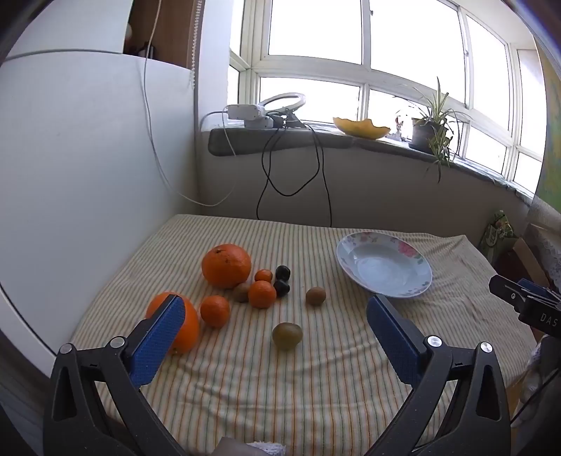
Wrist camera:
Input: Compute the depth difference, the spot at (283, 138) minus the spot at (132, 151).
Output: 233 mm, approximately.
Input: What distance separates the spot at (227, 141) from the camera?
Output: Its depth is about 575 mm.
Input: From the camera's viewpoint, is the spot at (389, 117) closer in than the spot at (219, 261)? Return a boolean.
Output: false
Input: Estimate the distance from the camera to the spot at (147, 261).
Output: 345 mm from the camera.
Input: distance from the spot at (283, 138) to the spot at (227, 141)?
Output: That's roughly 164 mm.
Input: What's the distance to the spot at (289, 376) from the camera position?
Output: About 192 mm from the camera.
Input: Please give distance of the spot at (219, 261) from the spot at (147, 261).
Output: Looks like 172 mm.
